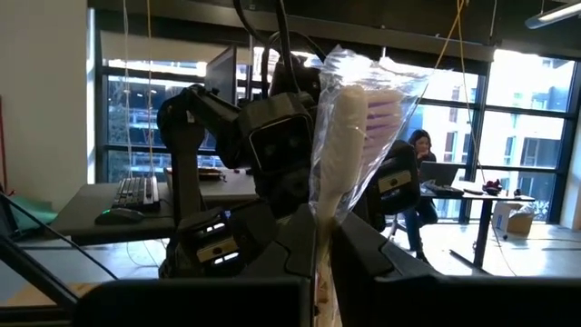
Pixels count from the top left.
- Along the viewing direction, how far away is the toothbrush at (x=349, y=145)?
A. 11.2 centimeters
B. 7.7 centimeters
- B
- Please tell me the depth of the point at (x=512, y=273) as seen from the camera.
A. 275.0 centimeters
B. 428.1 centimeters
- A
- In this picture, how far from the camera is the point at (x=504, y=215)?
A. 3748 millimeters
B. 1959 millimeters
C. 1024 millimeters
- A
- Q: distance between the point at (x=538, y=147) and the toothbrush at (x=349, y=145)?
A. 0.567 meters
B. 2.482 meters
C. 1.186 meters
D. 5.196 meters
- D
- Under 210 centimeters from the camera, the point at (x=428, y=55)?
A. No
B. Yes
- A
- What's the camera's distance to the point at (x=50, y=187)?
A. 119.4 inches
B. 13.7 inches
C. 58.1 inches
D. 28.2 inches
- A
